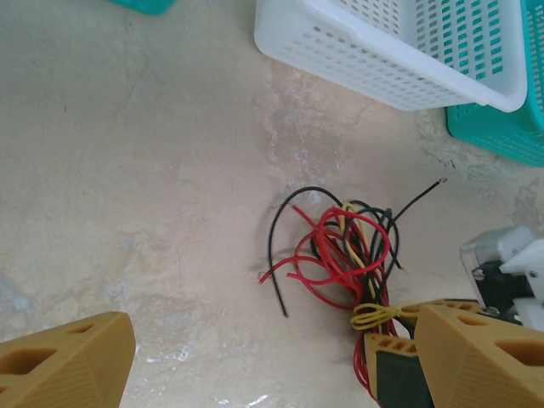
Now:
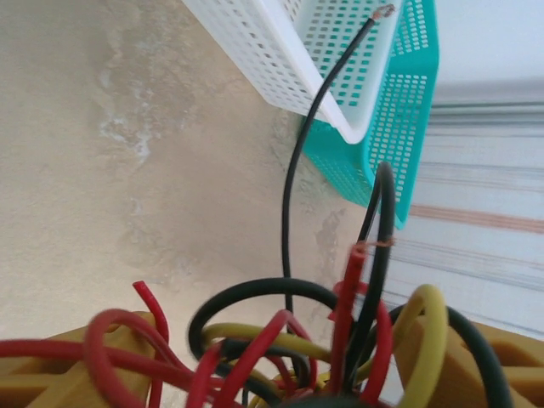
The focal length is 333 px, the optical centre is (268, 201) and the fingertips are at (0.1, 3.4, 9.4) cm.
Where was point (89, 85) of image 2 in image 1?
[264, 166]
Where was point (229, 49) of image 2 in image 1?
[352, 85]
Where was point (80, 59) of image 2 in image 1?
[253, 150]
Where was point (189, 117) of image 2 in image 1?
[340, 156]
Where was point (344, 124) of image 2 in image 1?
[495, 95]
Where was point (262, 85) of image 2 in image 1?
[392, 99]
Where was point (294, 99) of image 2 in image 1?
[430, 97]
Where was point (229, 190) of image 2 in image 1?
[398, 204]
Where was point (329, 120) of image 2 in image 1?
[474, 100]
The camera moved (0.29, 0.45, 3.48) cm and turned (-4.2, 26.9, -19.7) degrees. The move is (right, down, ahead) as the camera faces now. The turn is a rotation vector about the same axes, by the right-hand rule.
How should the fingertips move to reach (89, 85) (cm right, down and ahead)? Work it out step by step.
Same point in image 1: (264, 166)
Lens distortion: small, but the parallax is too slight for a reliable depth
Depth by eye ≈ 21.1 cm
Right of the camera ≈ -11.5 cm
Down from the camera ≈ -7.5 cm
Offset = (right, down, depth) - fingertips = (-11.5, -7.5, 21.1) - (0.1, 3.4, 9.4) = (-11.6, -10.9, 11.7) cm
Between the fingers? no
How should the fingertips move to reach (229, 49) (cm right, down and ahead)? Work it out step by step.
Same point in image 1: (352, 85)
Lens distortion: small
Corrected for the turn = (352, 85) rotated by (4.2, -26.9, 19.7) degrees = (235, 70)
Disparity in y = 70 - 49 = 21 px
Pixels from centre = 70 - 201 = -131 px
Depth = (focal length · move down - pixels from centre · move ahead) / disparity = (333 · 0.45 - (-131) · 3.48) / 21 = (149.85 - (-455.88)) / 21 = 605.73 / 21 = 28.8 cm
Right of the camera ≈ -3.5 cm
Down from the camera ≈ -13.3 cm
Offset = (right, down, depth) - fingertips = (-3.5, -13.3, 28.8) - (0.1, 3.4, 9.4) = (-3.6, -16.7, 19.4) cm
Between the fingers? no
